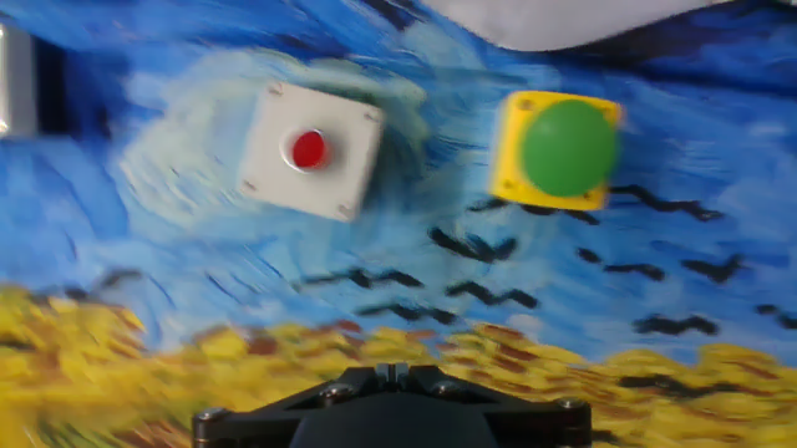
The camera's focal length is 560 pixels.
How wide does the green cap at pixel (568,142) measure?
Roughly 0.060m.

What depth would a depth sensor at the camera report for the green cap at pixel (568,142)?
Roughly 0.347m.

